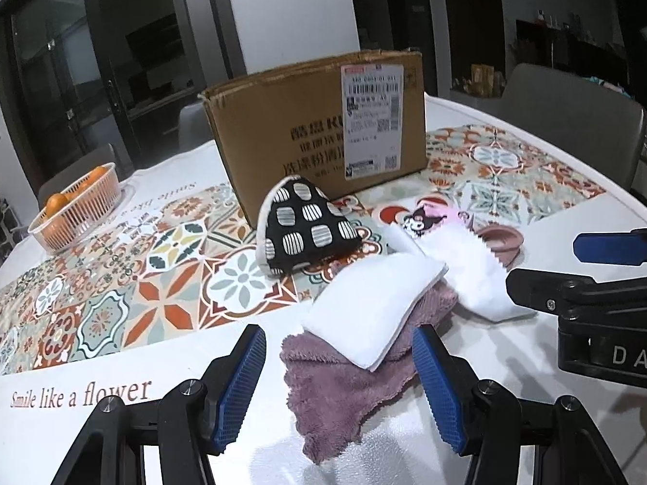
Question: will need to grip the white cloth located at (360,314), how wide is it
A) 11.1 centimetres
B) 16.8 centimetres
C) 7.3 centimetres
Answer: C) 7.3 centimetres

Question: Is the cardboard box or the purple fuzzy cloth located at (332,395) the nearer one?
A) the cardboard box
B) the purple fuzzy cloth
Answer: B) the purple fuzzy cloth

